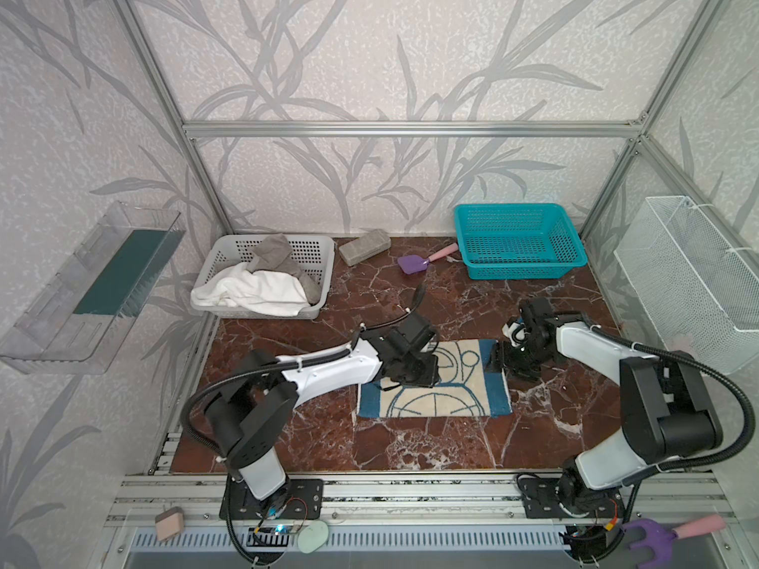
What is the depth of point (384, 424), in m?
0.86
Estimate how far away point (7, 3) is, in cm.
55.1
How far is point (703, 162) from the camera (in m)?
0.81
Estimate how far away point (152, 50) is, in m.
0.83
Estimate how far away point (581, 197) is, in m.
1.18
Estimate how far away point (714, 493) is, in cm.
77.2
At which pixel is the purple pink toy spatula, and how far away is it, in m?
(410, 264), 1.180 m
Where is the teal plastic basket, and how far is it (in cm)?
(496, 240), 123.4 cm
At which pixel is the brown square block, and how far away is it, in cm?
(170, 524), 71.1 cm
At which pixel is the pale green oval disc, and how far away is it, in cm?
(312, 537), 70.3 cm
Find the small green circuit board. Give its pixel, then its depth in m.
(279, 529), 0.727 m
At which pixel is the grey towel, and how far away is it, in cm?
(273, 252), 106.6 cm
